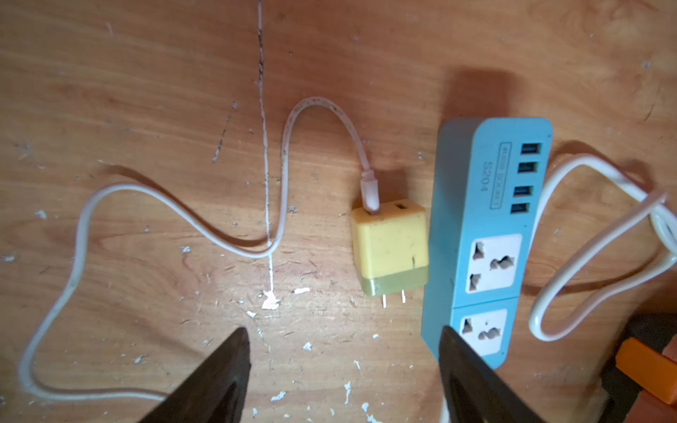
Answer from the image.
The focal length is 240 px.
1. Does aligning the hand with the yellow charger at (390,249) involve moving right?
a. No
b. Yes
b. Yes
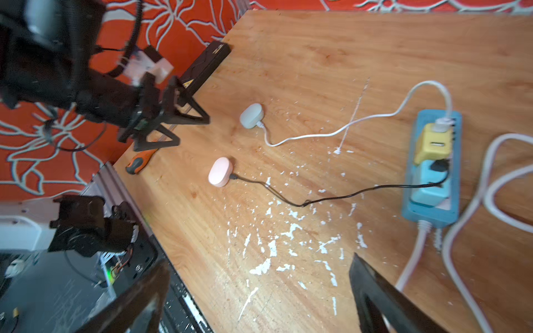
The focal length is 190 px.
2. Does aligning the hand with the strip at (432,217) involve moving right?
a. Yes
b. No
a. Yes
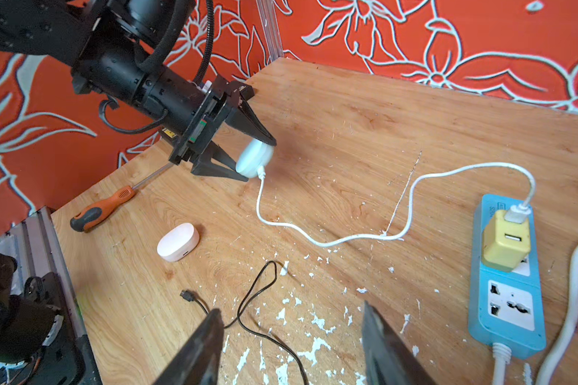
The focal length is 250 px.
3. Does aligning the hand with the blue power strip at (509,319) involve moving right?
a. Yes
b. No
a. Yes
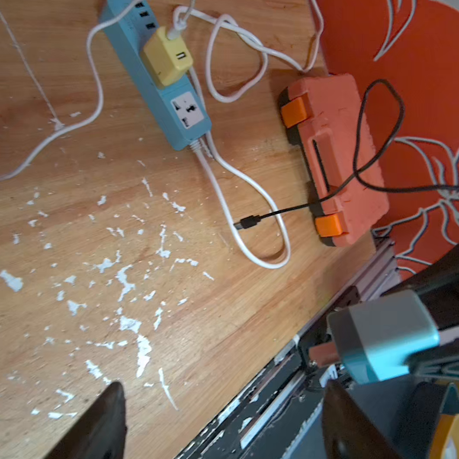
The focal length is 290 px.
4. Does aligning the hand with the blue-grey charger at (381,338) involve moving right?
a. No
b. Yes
b. Yes
